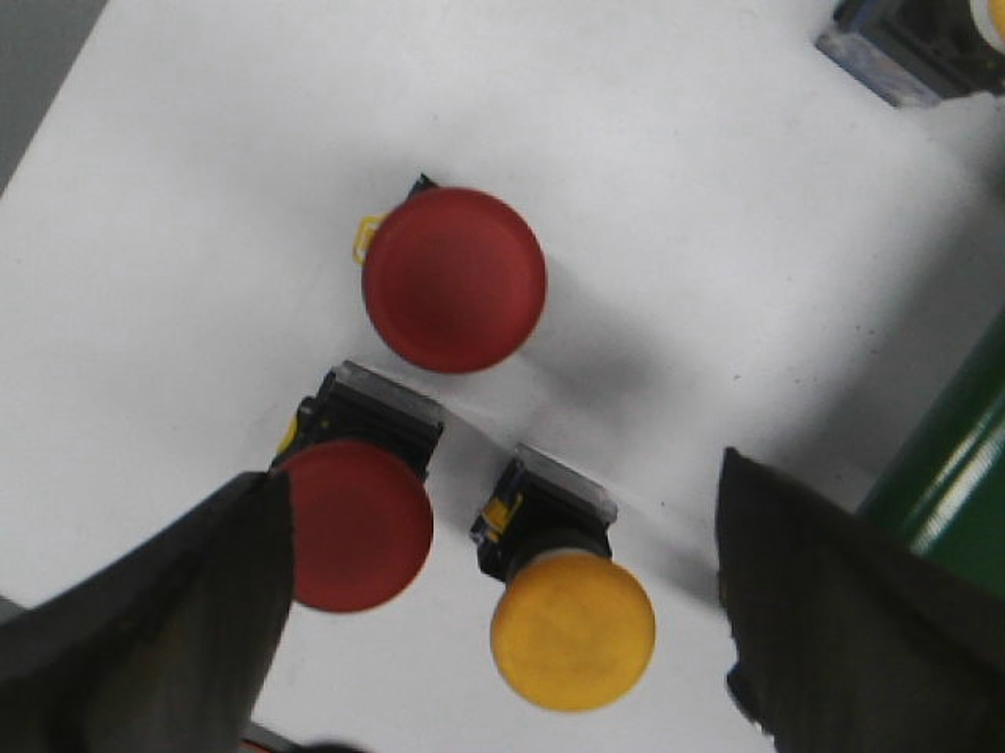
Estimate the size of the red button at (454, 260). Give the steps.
True span ≈ 3.8 cm
Opposite edges: (454, 189), (454, 372)
Apparent span = 372 − 189 = 183 px
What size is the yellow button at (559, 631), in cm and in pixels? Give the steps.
True span ≈ 3.7 cm
Opposite edges: (492, 631), (654, 631)
Apparent span = 654 − 492 = 162 px
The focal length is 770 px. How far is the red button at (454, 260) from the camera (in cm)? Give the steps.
Depth = focal length × true span ÷ apparent span = 770 × 3.8 ÷ 183 = 16.0 cm
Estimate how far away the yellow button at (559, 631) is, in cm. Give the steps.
Depth = focal length × true span ÷ apparent span = 770 × 3.7 ÷ 162 = 17.6 cm
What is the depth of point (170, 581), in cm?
8.0
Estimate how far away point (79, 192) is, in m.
0.22
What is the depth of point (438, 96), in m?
0.23
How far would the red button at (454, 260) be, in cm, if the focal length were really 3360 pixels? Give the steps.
Depth = focal length × true span ÷ apparent span = 3360 × 3.8 ÷ 183 = 69.8 cm
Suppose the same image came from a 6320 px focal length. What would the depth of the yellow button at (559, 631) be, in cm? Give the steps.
Depth = focal length × true span ÷ apparent span = 6320 × 3.7 ÷ 162 = 144.3 cm
